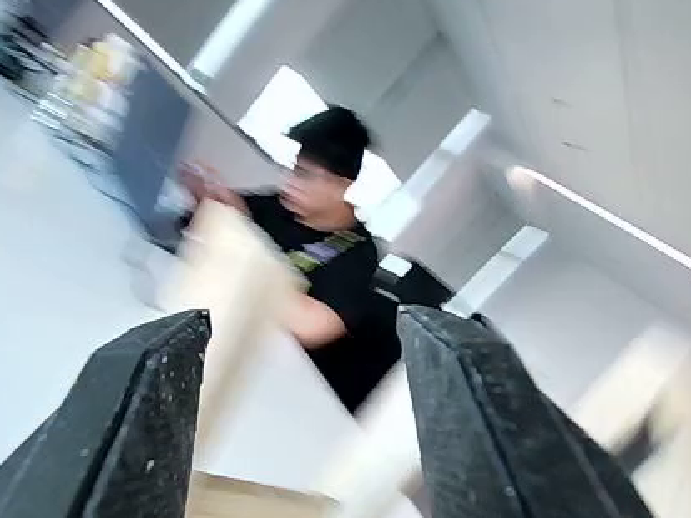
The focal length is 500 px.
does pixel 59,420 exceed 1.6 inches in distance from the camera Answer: Yes.
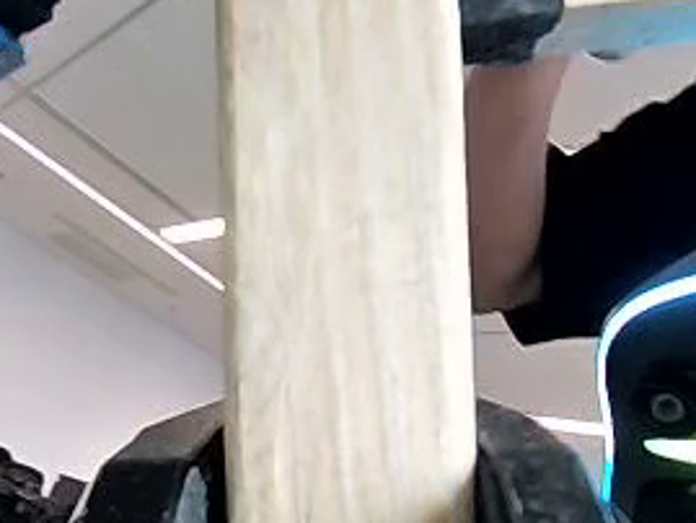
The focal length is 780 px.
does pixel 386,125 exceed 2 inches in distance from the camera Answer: Yes.
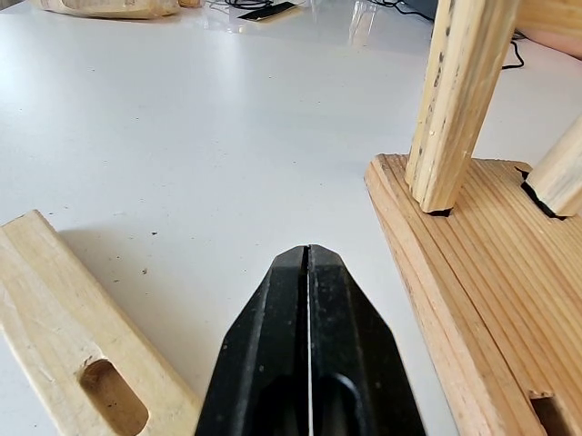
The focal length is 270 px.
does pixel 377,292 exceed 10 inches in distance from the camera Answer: No.
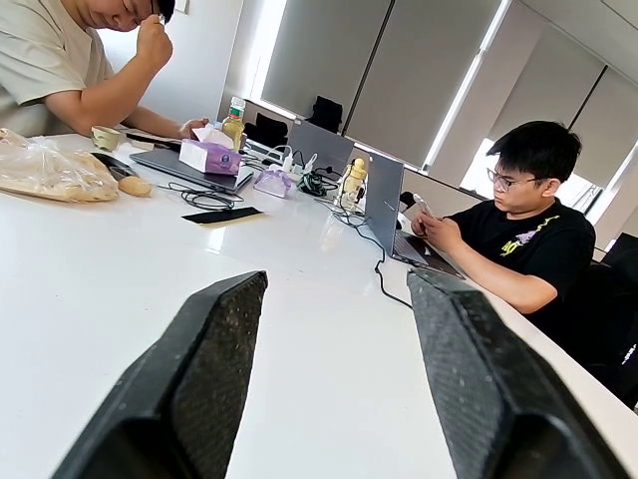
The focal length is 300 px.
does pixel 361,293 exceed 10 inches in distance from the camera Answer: Yes.
